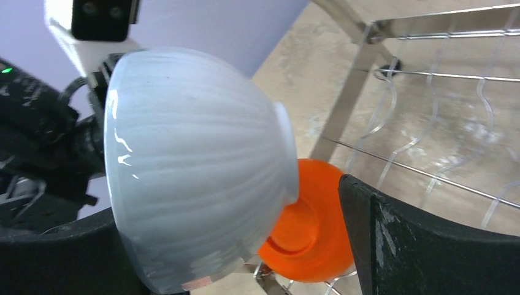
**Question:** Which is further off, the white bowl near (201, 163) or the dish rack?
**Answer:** The dish rack.

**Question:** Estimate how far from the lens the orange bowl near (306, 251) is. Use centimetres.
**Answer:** About 19.9 centimetres.

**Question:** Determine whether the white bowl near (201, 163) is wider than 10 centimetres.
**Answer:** No.

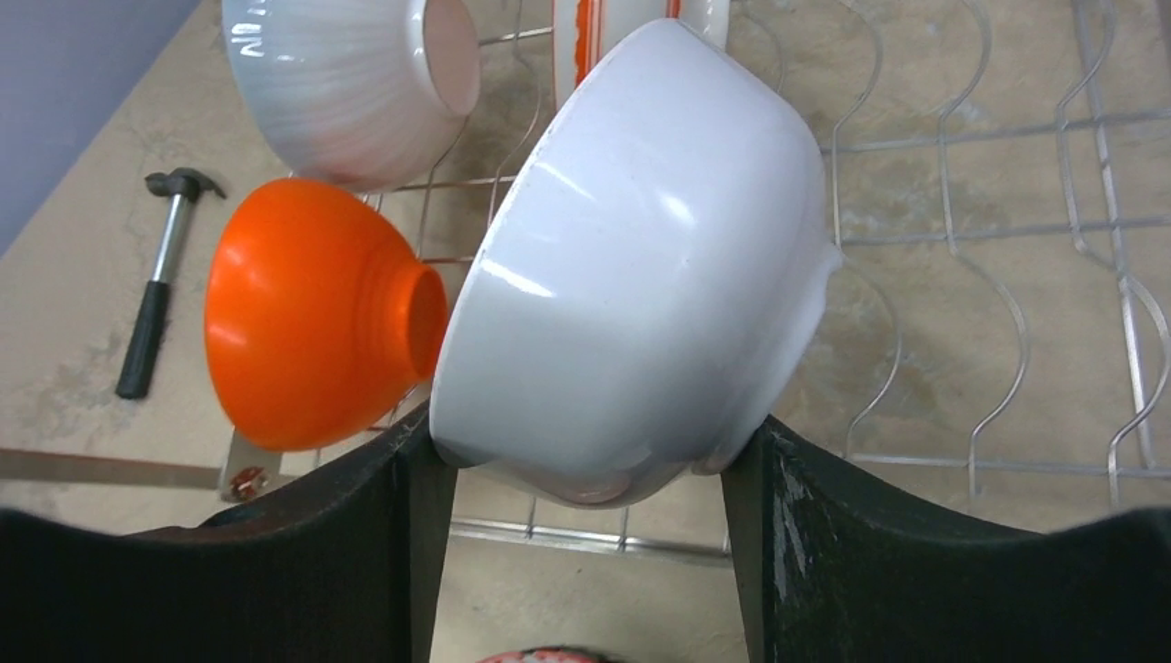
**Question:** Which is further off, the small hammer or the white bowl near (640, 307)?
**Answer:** The small hammer.

